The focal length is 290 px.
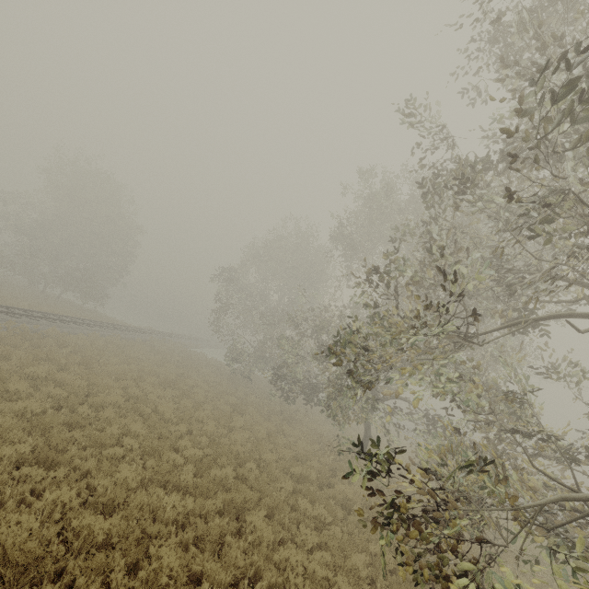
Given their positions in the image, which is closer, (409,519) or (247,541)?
(409,519)

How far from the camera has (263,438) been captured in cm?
1399

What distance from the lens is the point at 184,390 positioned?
16062 mm

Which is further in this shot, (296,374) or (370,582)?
(296,374)

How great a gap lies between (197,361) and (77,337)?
1249cm

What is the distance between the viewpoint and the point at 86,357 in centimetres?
1568

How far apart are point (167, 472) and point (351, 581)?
197 inches

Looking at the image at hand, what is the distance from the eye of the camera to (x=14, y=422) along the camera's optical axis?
286 inches

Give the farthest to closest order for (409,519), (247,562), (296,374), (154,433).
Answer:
(296,374)
(154,433)
(247,562)
(409,519)

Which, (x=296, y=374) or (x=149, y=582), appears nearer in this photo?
(x=149, y=582)

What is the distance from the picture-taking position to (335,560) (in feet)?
23.1

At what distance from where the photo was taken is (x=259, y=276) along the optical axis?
33.6 metres

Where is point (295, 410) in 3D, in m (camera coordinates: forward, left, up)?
(21.86, -0.10, -8.64)

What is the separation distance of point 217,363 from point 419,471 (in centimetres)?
3320

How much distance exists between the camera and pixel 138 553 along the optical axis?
5148mm

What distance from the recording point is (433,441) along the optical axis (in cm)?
1308

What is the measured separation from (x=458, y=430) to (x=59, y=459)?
9243 millimetres

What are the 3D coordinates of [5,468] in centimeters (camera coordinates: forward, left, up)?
(595, 585, -352)

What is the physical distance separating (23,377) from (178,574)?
9819 mm

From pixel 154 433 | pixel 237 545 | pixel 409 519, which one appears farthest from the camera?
pixel 154 433

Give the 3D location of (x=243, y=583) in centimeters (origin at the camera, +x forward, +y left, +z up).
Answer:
(529, 92, -519)

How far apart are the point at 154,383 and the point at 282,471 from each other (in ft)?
28.9

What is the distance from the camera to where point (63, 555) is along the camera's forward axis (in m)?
4.83
